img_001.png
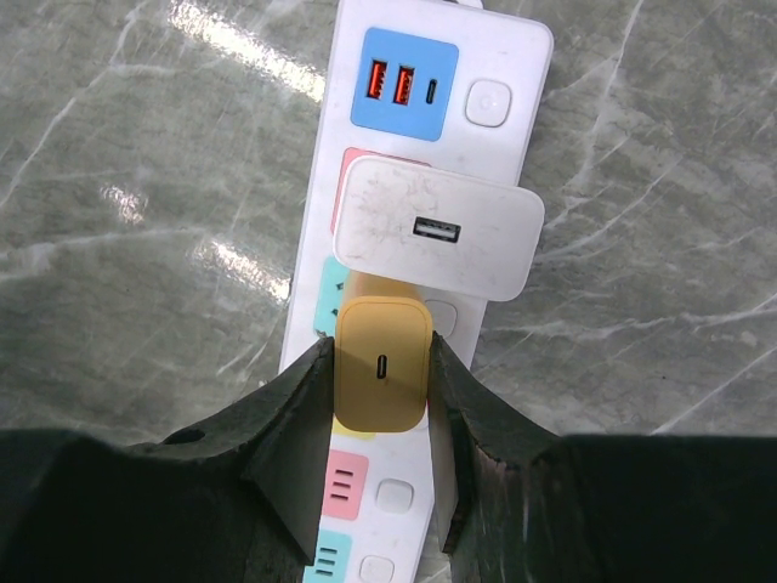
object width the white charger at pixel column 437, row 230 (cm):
3.1
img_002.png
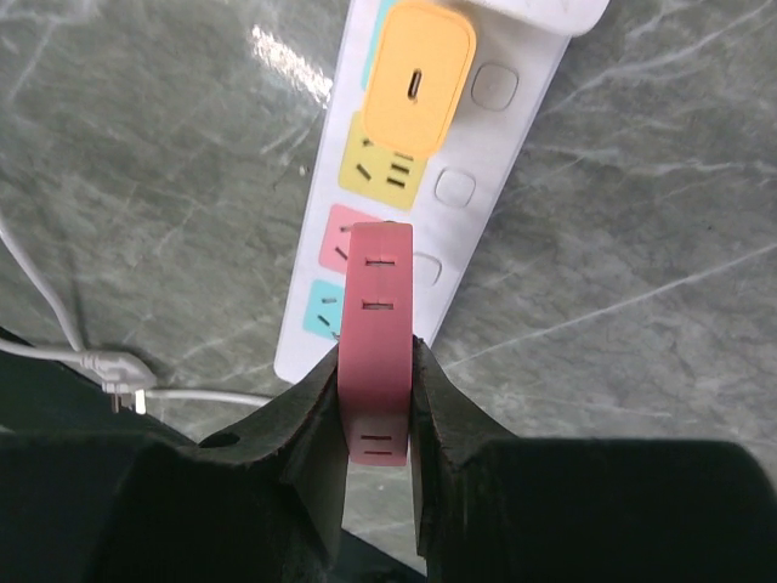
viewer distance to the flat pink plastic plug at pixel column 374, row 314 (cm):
11.0
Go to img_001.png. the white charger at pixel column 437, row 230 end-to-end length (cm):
5.4
